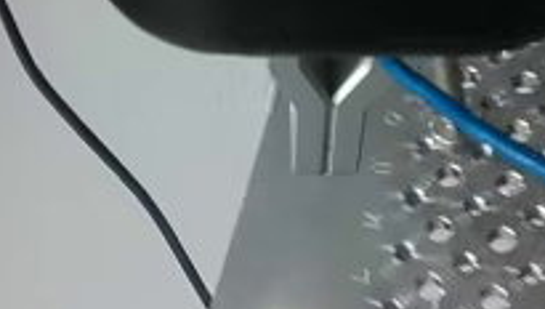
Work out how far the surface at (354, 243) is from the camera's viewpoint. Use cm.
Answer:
The surface at (354, 243) sits 28.0 centimetres from the camera.
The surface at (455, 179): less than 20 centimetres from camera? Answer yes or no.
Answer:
No
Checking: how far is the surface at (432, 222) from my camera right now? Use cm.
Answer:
The surface at (432, 222) sits 27.7 centimetres from the camera.
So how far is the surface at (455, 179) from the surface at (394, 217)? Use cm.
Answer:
The segment joining the surface at (455, 179) and the surface at (394, 217) has a length of 2.6 centimetres.
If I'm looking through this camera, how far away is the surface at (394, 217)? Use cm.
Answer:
Seen from the camera, the surface at (394, 217) lies at a depth of 28.0 centimetres.
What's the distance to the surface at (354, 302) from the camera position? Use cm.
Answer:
The surface at (354, 302) has a depth from the camera of 27.0 centimetres.
